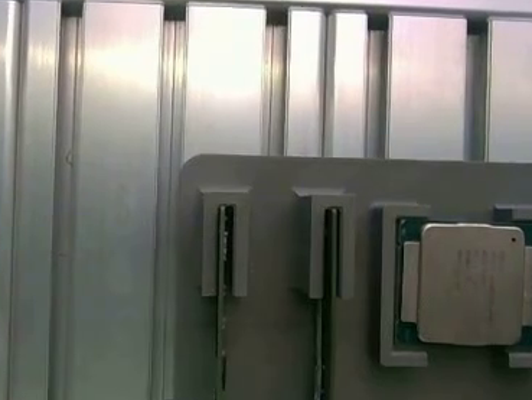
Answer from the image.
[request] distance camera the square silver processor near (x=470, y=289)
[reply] 20.1 cm
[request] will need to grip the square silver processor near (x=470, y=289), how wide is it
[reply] 3.7 cm
